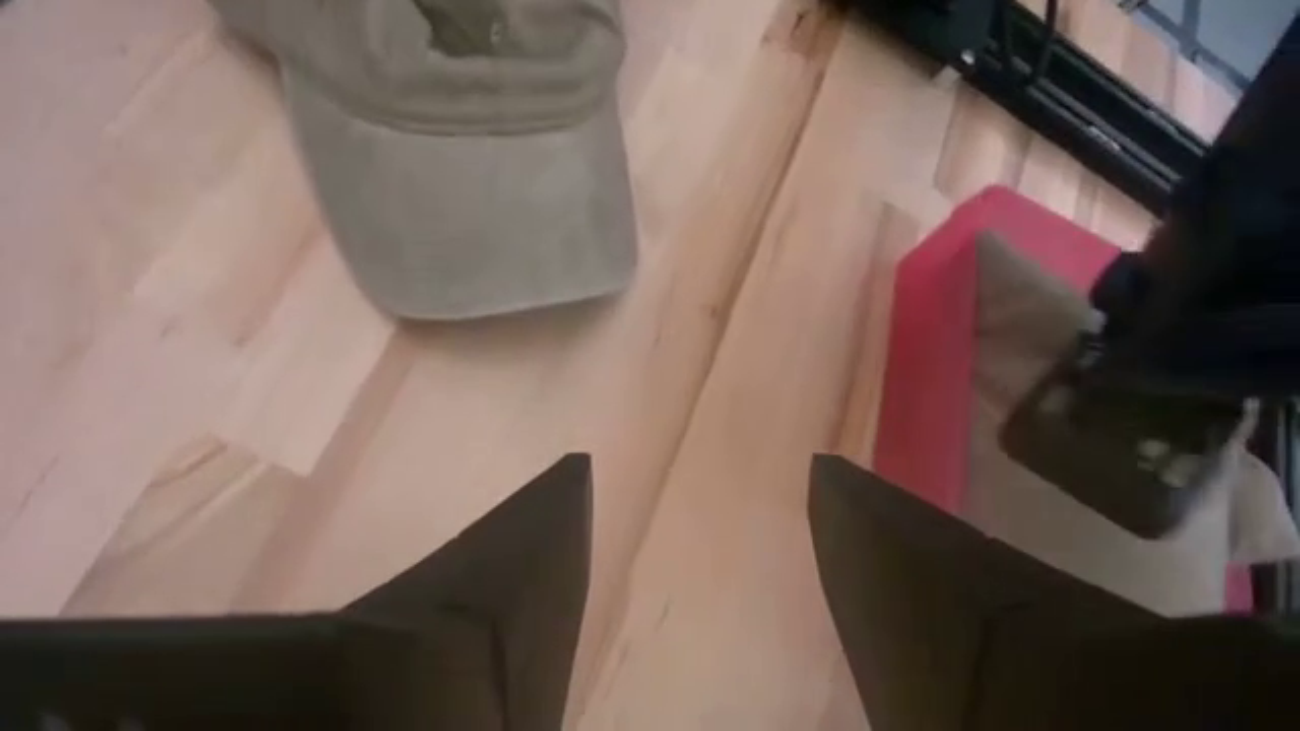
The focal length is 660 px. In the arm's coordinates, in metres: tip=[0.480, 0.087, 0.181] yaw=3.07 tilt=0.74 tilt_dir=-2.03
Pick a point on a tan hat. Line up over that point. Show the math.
Tan hat: at (453, 104)
Going straight down, the gripper lands at: (527, 540)
Offset right in the image ≈ -0.050 m
Offset up in the image ≈ 0.167 m
Image right, in the arm's axes = (cos(yaw), sin(yaw)) = (cos(3.07), sin(3.07)) = (-0.997, 0.072)
Image up, in the arm's axes = (-sin(yaw), cos(yaw)) = (-0.072, -0.997)
Move = offset right × image right + offset up × image up = -0.050 × (-0.997, 0.072) + 0.167 × (-0.072, -0.997) = (0.038, -0.170) m
New position = tip + move = (0.480, 0.087) + (0.038, -0.170) = (0.518, -0.083) m
Length of the move = √(0.038² + (-0.170)²) = 0.174 m
Lined up before the move (within 0.02 m)? 0.174 ≥ 0.02, so no
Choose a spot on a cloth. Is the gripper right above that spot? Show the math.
Cloth: at (1030, 313)
Going straight down, the gripper lands at: (527, 540)
Offset right in the image ≈ 0.199 m
Offset up in the image ≈ 0.095 m
Image right, in the arm's axes = (cos(yaw), sin(yaw)) = (cos(3.07), sin(3.07)) = (-0.997, 0.072)
Image up, in the arm's axes = (-sin(yaw), cos(yaw)) = (-0.072, -0.997)
Move = offset right × image right + offset up × image up = 0.199 × (-0.997, 0.072) + 0.095 × (-0.072, -0.997) = (-0.205, -0.080) m
New position = tip + move = (0.480, 0.087) + (-0.205, -0.080) = (0.275, 0.007) m
Length of the move = √((-0.205)² + (-0.080)²) = 0.220 m
Lined up (within 0.02 m)? 0.220 ≥ 0.02, so no
